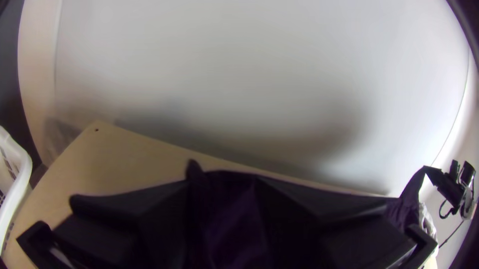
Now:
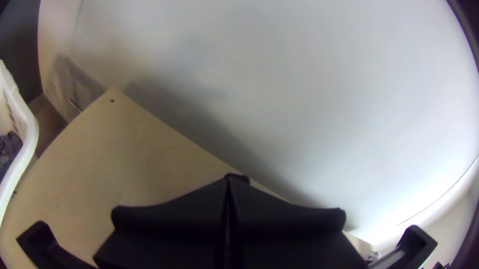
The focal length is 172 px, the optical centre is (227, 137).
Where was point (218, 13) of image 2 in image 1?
[170, 26]
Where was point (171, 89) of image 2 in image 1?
[153, 112]
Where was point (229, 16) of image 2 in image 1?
[180, 25]
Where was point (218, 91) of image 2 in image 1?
[195, 97]
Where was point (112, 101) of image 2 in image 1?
[97, 130]
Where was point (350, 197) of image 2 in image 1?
[369, 159]
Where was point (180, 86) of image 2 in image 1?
[160, 106]
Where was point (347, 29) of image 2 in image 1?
out of view
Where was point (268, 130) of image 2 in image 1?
[257, 117]
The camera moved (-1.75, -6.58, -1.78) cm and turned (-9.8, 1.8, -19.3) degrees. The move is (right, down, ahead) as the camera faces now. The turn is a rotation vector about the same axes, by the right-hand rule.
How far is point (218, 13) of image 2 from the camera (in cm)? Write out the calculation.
In image 1: (170, 26)
Lens distortion: too large to triangulate
Depth ≈ 24.2 cm
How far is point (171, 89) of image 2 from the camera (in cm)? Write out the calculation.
In image 1: (153, 112)
Lens distortion: too large to triangulate
Depth ≈ 36.6 cm
